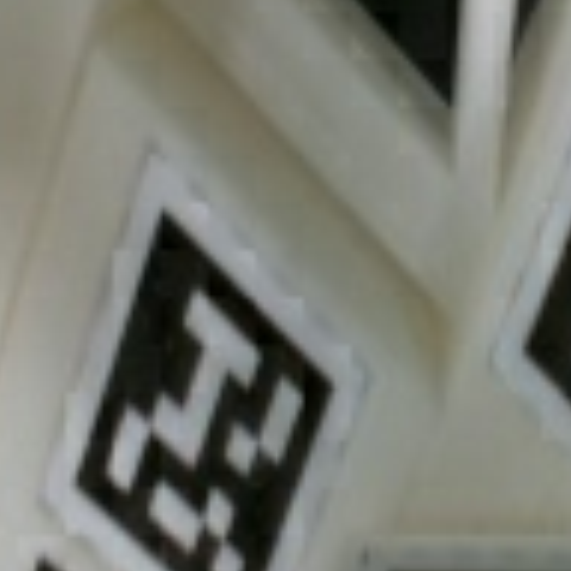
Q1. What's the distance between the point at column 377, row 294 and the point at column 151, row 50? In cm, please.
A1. 3.0cm

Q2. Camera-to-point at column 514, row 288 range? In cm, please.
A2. 10.4cm

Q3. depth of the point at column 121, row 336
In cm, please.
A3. 11.2cm

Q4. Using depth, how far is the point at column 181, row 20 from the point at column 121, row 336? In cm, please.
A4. 2.2cm

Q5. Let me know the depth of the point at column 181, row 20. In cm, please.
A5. 11.6cm

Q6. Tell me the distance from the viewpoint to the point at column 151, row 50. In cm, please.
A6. 11.1cm

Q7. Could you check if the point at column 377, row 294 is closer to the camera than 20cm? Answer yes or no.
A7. yes

